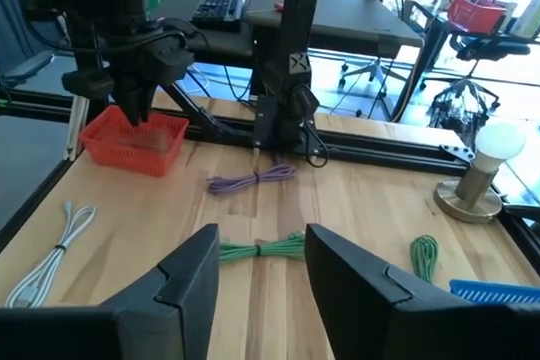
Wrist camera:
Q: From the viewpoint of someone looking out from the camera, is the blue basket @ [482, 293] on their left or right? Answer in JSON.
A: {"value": "right"}
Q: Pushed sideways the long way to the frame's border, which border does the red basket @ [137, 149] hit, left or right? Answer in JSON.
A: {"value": "right"}
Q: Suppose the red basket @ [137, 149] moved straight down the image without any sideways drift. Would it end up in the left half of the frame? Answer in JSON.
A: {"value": "yes"}
